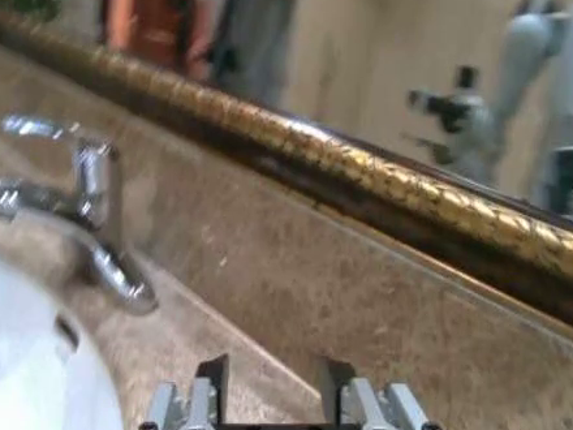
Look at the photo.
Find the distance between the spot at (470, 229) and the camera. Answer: ~12.7 in
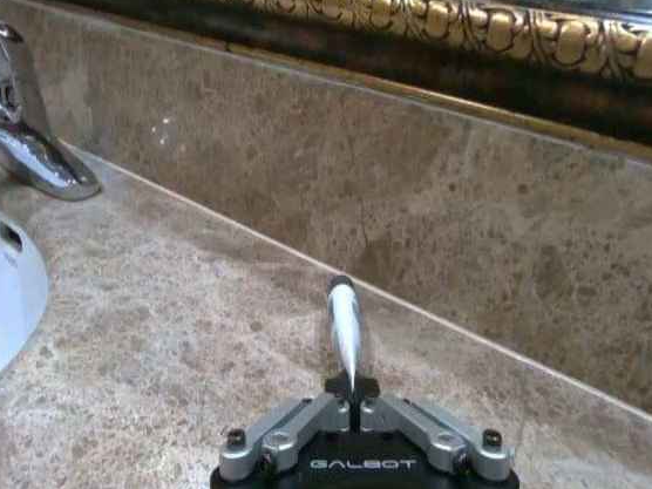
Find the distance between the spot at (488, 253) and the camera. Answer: ~11.1 in
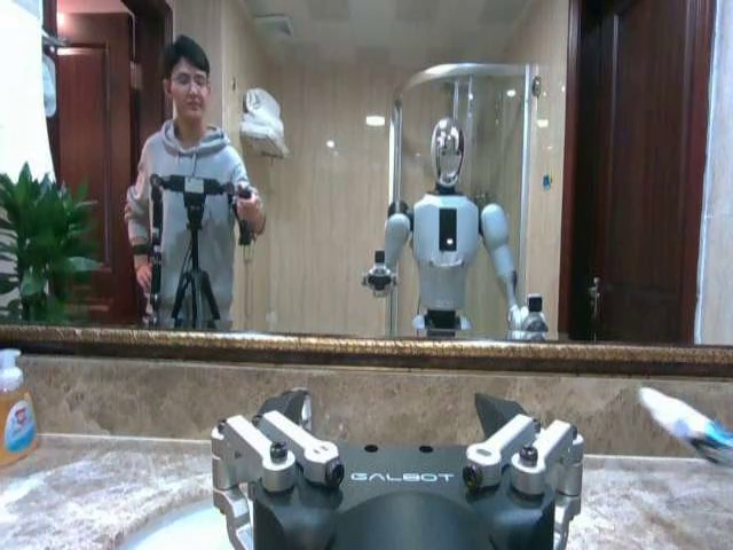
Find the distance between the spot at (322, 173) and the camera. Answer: ~52.8 in
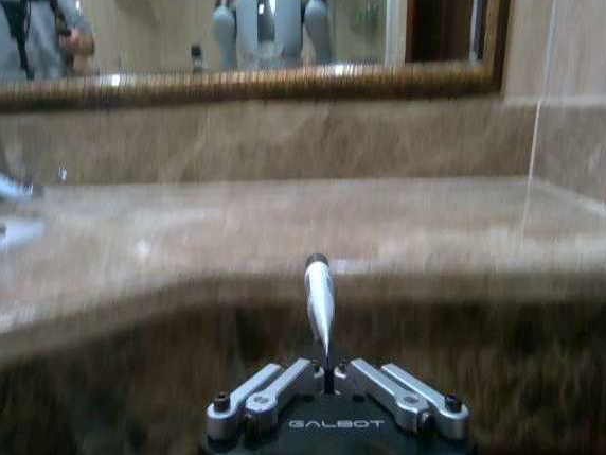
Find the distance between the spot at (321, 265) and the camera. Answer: ~10.0 in
